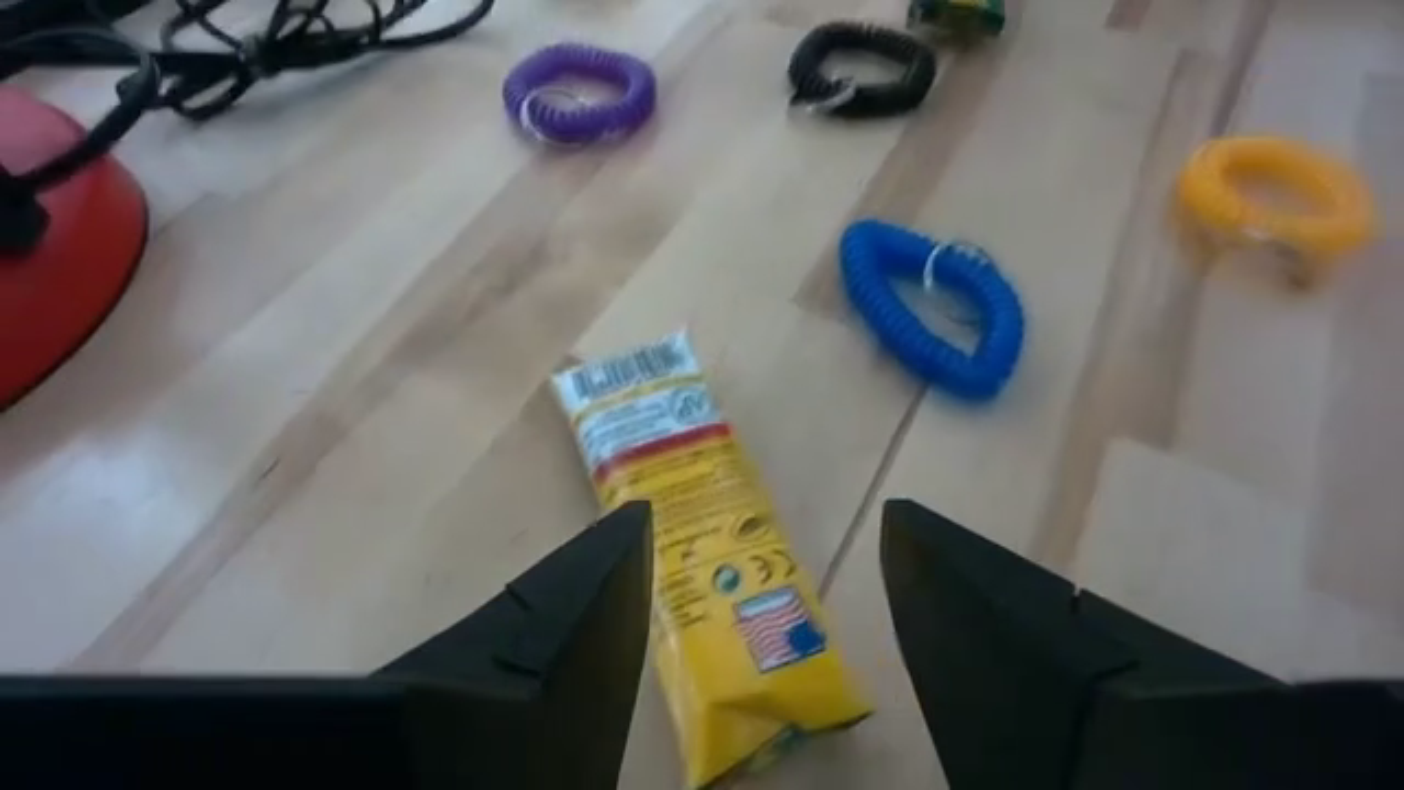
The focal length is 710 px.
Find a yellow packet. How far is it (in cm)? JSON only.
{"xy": [700, 558], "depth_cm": 13.6}
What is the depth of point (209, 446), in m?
0.17
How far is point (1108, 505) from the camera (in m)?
0.16
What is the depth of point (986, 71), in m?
0.25
